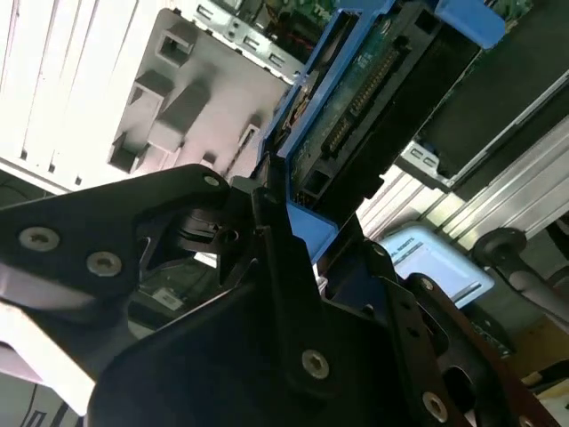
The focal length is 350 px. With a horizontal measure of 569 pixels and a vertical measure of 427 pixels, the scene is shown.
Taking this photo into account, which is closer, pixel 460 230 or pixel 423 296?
pixel 423 296

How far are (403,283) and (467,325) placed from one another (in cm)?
2.4

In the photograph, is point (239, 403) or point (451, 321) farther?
point (451, 321)

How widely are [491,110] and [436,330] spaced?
0.968 ft

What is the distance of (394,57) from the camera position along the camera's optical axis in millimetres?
111

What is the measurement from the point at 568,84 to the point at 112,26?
1.508 ft

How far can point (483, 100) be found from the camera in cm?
35.4

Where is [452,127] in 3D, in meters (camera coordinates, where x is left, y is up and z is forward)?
(-0.184, 0.090, 0.380)

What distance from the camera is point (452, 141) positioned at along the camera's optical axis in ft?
1.185

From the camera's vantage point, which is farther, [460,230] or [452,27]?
[460,230]

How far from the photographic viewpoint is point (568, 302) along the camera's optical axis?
49.1 centimetres

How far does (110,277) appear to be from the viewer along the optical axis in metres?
0.068

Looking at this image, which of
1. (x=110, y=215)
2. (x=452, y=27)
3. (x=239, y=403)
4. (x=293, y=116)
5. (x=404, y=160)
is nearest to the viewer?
(x=239, y=403)

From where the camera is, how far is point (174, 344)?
0.214 ft

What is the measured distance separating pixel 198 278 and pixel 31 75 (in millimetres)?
1443

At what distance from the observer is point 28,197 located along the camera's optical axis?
1.555m

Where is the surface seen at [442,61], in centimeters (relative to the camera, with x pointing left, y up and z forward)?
(-4.9, 4.6, 10.8)

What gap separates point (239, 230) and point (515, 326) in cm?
229.7

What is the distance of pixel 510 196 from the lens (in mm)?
530

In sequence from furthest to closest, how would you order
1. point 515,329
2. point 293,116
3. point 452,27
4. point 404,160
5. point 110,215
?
point 515,329 > point 404,160 > point 293,116 > point 452,27 > point 110,215

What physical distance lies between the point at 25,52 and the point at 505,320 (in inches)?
88.85

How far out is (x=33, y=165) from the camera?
0.521m

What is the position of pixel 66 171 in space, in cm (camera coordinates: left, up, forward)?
(32.7, 6.0, 52.6)
